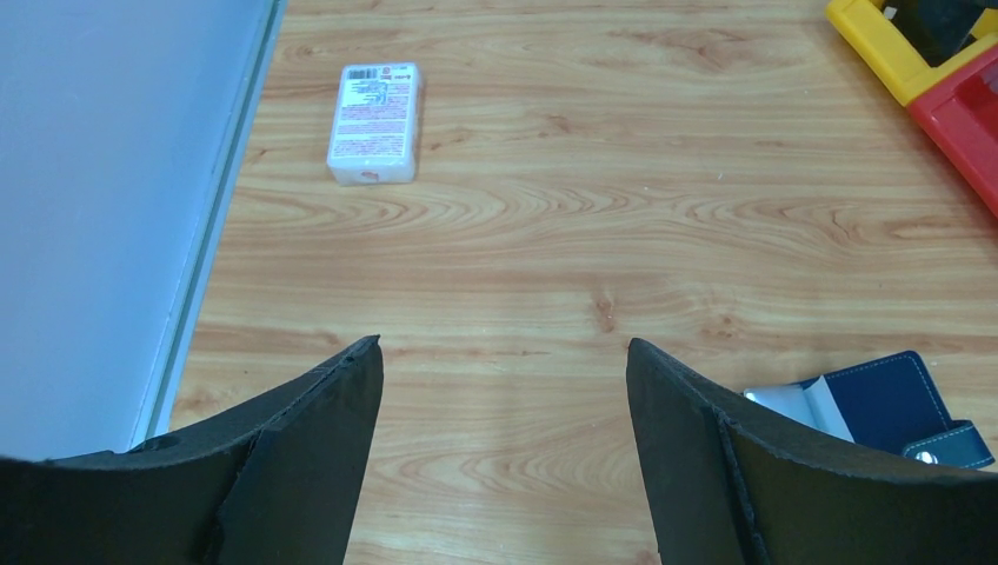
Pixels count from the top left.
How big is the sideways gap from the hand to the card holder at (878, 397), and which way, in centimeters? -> I'd say 23.4 cm to the right.
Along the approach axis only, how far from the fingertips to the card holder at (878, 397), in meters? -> 0.066 m or so.
